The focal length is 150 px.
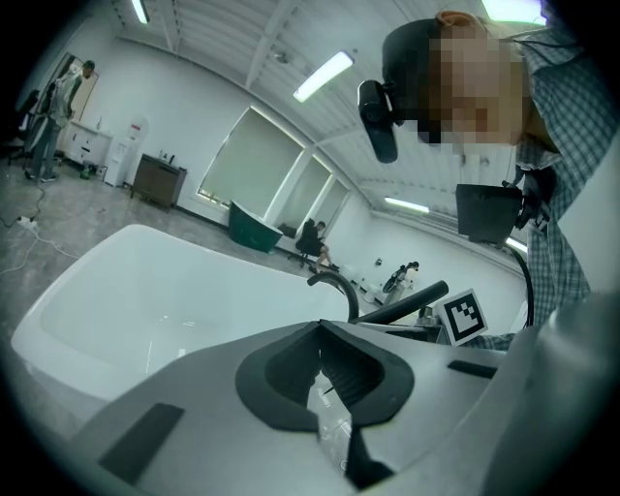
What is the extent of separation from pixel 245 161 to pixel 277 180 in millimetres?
870

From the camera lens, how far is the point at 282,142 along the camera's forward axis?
2.99 m

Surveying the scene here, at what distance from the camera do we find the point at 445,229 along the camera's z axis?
2.90 metres

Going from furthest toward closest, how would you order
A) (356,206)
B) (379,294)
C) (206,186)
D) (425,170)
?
(356,206)
(379,294)
(206,186)
(425,170)

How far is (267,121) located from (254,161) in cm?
100.1

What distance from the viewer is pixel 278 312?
103.5 centimetres

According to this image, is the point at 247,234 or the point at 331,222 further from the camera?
the point at 331,222

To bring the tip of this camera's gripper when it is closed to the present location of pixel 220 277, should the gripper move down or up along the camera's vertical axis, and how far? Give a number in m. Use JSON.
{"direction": "down", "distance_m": 0.121}

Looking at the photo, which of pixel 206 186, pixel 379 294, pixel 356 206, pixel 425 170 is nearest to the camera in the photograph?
pixel 425 170

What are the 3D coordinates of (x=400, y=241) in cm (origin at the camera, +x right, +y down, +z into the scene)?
(267.1, -19.2, 414.1)

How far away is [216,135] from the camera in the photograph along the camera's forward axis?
2.22m

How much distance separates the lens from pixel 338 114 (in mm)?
2101

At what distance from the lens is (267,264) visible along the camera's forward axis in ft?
8.47

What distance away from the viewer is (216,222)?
285.5 centimetres

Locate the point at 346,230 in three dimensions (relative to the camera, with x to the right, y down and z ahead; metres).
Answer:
(1.053, -0.590, 4.725)

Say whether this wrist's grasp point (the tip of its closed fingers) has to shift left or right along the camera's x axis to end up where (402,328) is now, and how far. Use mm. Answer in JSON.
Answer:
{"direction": "right", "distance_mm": 148}

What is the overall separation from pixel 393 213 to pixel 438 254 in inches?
71.79

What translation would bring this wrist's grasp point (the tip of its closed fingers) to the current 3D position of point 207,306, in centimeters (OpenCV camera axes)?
(-64.5, 29.8, 61.2)

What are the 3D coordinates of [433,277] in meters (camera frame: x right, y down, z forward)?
(3.162, 0.791, 3.207)

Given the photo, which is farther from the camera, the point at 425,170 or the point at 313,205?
the point at 313,205

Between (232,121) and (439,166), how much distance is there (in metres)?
4.12

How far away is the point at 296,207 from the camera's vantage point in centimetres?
379.4

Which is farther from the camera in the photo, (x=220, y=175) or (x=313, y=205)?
(x=313, y=205)

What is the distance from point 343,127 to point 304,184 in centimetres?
167.5

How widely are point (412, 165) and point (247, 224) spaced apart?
3.42m

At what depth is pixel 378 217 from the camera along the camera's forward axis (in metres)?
4.87

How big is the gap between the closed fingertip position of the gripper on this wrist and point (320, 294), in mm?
1233
